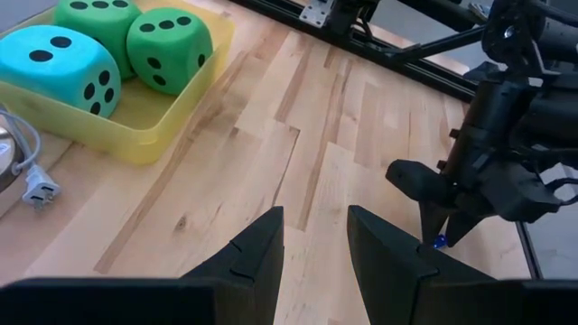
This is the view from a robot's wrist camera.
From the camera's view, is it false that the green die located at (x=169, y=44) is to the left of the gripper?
no

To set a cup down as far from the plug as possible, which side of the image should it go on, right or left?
right

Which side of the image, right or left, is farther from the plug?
right

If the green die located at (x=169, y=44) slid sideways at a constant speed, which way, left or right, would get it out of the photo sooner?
left

